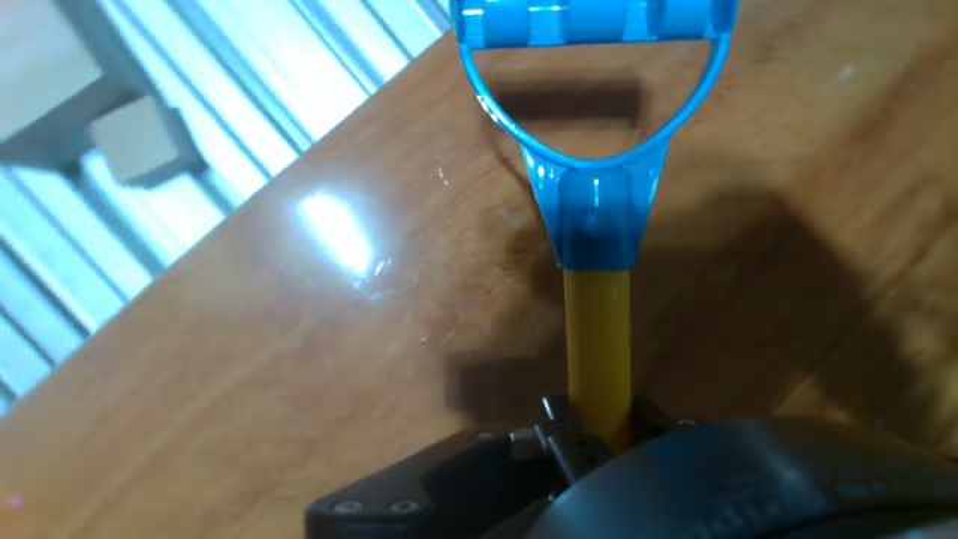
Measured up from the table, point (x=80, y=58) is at 0.057 m.
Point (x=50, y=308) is 0.000 m above the table.
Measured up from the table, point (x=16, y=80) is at 0.059 m.
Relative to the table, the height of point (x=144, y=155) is 0.032 m.
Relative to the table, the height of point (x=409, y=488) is 0.224 m.
